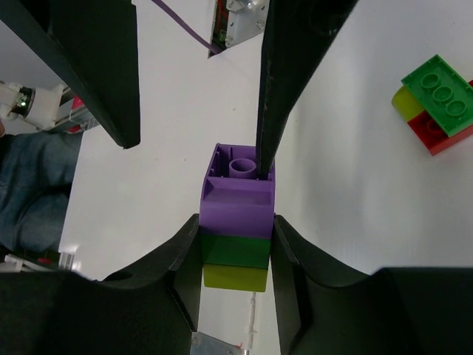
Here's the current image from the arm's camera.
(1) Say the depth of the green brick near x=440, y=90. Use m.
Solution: The camera is 0.230 m from the green brick near x=440, y=90.
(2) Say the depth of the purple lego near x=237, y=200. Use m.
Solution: The camera is 0.122 m from the purple lego near x=237, y=200.
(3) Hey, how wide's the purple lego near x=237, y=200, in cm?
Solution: About 3.1 cm across.
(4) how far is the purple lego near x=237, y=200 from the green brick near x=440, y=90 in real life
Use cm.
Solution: Just about 20.9 cm.
